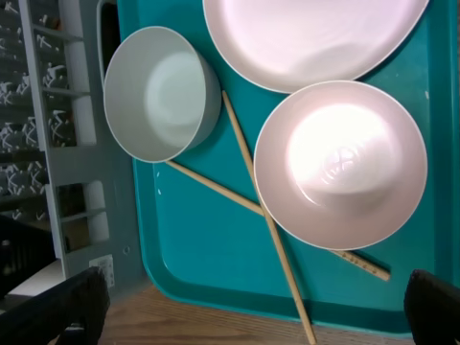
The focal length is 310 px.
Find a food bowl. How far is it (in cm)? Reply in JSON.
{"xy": [341, 161], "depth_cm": 25.8}
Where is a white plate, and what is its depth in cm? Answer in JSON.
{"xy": [294, 43], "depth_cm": 26.5}
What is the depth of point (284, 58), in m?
0.269
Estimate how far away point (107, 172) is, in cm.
31.5
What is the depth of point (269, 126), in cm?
23.7
